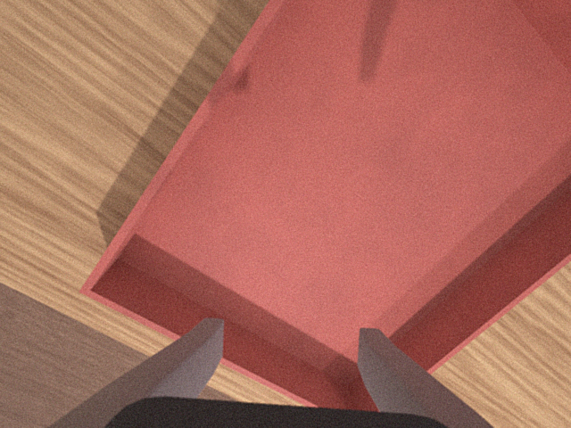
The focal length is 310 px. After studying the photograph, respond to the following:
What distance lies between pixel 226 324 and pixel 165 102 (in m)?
0.179

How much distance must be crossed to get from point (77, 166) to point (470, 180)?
0.285 metres

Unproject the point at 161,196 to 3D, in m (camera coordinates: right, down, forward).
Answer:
(-0.090, -0.013, 0.226)

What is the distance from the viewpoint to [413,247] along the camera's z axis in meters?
0.254

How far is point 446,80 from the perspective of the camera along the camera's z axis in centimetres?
20.7

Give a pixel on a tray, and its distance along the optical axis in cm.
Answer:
(359, 189), 23.3 cm

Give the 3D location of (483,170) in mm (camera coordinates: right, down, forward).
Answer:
(147, -32, 232)

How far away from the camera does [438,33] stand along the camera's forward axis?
0.196 m

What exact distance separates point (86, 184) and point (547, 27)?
0.316m

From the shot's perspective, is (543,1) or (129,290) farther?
(129,290)

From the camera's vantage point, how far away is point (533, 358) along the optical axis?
31.6 centimetres

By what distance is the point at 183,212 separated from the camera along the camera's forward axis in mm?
232

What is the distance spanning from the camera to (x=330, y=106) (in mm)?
209

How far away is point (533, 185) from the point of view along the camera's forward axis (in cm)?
23.9

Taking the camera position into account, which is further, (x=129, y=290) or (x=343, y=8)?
(x=129, y=290)

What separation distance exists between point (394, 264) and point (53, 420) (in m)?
1.802

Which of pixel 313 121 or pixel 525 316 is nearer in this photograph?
pixel 313 121

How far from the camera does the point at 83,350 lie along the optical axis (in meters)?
1.239
